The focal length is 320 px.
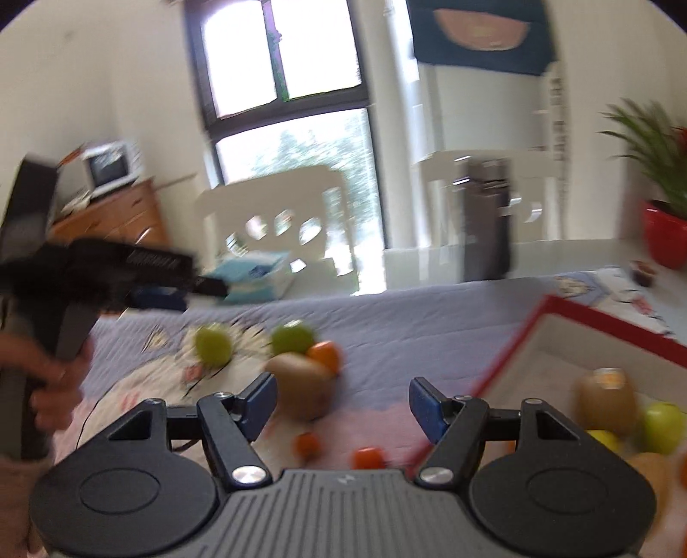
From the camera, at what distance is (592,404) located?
0.176 metres

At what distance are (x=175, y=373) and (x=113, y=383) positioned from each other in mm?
104

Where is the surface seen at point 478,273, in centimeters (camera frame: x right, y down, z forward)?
(18.7, -4.3, 41.5)

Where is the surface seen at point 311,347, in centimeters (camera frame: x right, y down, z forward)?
(-3.2, 4.3, 31.6)

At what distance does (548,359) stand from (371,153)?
68.32 inches

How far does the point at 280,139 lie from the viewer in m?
1.693

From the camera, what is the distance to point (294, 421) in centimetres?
26.8

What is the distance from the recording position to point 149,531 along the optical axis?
0.035 meters

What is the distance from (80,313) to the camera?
155 mm

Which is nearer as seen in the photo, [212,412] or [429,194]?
[212,412]

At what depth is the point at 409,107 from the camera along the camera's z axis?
1.150m

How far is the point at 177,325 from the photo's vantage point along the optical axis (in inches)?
16.66

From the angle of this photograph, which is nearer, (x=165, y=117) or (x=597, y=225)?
(x=597, y=225)

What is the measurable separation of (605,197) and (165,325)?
36.46 inches

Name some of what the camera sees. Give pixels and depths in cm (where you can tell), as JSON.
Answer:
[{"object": "kiwi", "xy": [606, 399], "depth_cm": 16.7}, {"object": "green apple", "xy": [663, 427]}, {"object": "red-rimmed box", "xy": [601, 328], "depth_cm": 22.0}]

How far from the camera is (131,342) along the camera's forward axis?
406mm

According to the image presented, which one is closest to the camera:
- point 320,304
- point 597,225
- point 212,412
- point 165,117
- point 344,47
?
point 212,412

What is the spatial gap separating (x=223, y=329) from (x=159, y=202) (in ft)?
6.172
